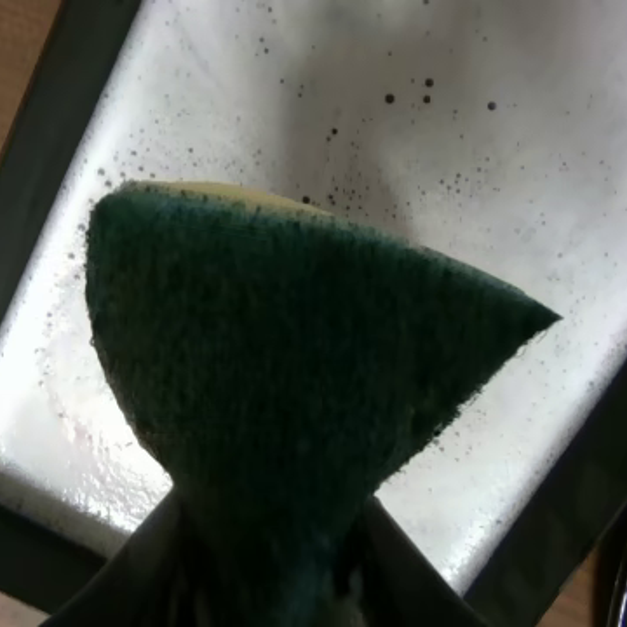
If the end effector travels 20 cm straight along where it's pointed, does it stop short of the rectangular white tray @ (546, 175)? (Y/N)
N
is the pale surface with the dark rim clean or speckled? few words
speckled with dark spots
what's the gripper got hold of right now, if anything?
a green and yellow sponge
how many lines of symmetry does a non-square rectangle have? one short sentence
A non-square rectangle has two lines of symmetry.
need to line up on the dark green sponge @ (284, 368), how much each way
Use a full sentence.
The lateral and vertical move bringing the gripper in line with the dark green sponge @ (284, 368) is 0 cm right and 4 cm up.
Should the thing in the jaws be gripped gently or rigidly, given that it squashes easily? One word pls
Gently
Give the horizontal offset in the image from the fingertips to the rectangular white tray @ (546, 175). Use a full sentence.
Centering the tool tip on the rectangular white tray @ (546, 175) calls for a sideways translation of 8 cm right.
